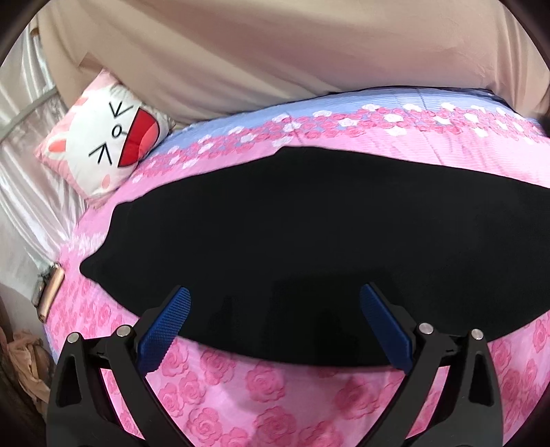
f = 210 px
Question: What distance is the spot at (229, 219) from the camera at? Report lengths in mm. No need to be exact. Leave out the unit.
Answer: 222

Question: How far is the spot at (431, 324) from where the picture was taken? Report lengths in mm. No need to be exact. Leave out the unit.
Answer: 103

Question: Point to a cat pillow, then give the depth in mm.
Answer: (110, 144), 423 millimeters

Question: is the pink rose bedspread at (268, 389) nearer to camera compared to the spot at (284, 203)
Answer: yes

